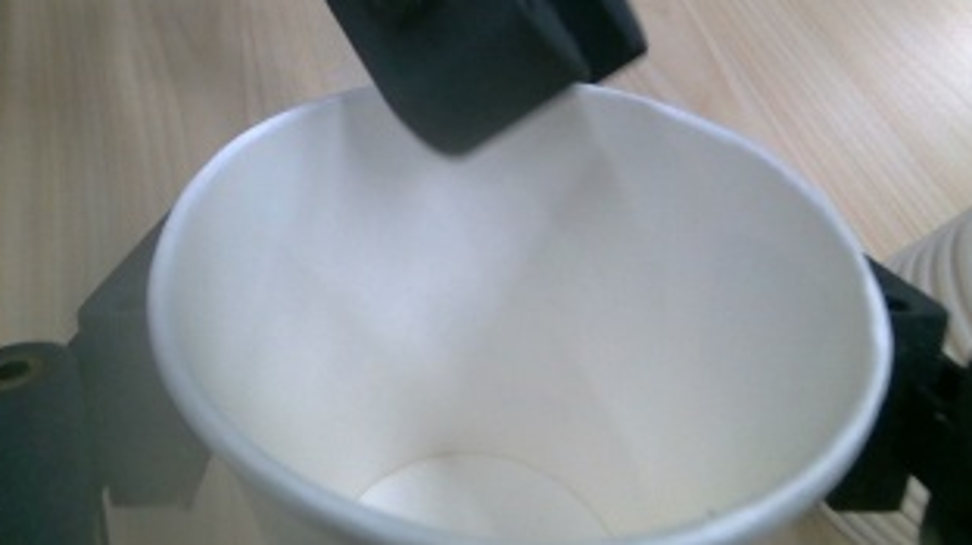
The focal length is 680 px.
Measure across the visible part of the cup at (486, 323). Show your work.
Physical span ≈ 6.9 cm
Edge pixels: (151, 323), (886, 323)
Span in pixels = 886 - 151 = 735 px
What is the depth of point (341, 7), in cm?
9.1
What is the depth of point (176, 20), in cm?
22.9
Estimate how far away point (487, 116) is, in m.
0.09
